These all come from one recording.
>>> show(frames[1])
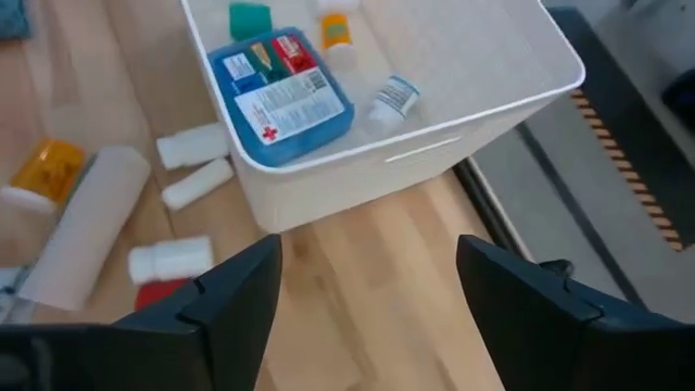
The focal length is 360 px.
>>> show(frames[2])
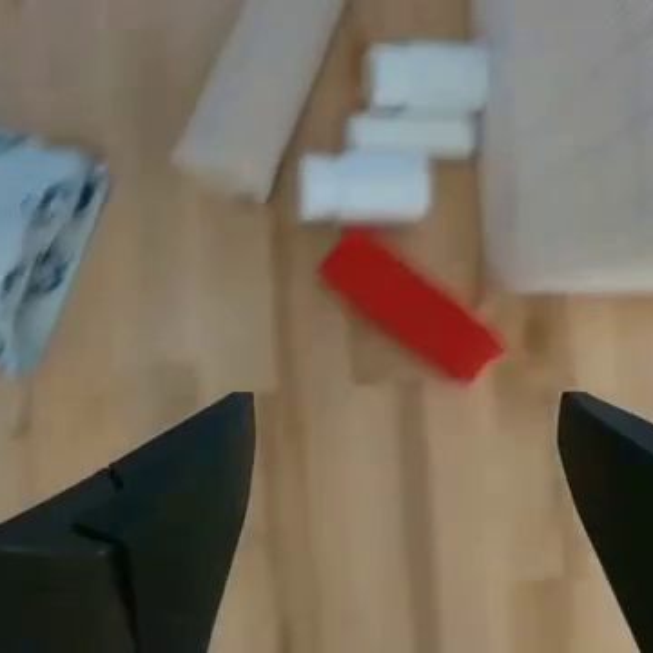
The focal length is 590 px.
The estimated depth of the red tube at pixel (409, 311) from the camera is 33.1 centimetres.
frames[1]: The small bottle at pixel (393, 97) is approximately 4.5 centimetres in width.
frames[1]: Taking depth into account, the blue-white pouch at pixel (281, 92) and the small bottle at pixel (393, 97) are 14.1 centimetres apart.
